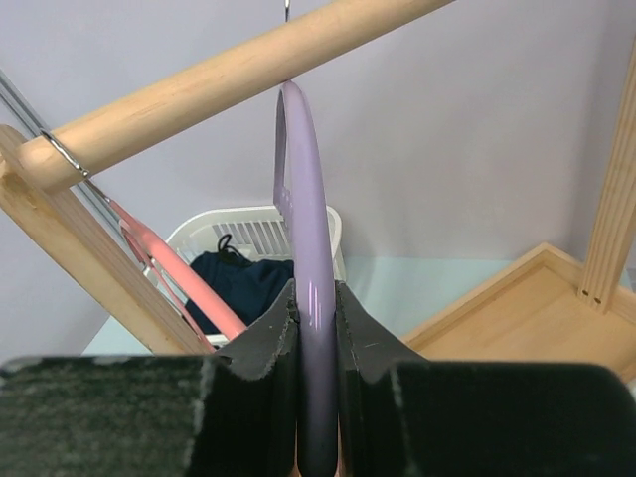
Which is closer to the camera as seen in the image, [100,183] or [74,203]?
[74,203]

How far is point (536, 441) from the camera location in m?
0.030

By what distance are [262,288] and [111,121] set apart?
59.3 cm

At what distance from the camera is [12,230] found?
0.825 metres

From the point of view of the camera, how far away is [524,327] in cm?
64.1

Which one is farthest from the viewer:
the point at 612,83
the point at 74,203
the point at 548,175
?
the point at 548,175

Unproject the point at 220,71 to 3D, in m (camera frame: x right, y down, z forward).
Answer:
(-0.051, -0.084, 0.192)

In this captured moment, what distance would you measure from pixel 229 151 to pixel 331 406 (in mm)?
726

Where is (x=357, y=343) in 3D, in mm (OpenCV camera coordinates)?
(8, 22, 85)

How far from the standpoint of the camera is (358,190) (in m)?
0.743

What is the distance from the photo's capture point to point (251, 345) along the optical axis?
8.4cm

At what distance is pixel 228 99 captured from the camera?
0.648ft

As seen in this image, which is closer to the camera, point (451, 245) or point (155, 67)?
point (155, 67)

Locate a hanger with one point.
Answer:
[300, 179]

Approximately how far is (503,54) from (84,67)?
0.713 m

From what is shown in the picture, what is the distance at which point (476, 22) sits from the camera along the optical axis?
49.0cm

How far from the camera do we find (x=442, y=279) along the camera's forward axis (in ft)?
2.520

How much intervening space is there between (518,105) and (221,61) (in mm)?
494
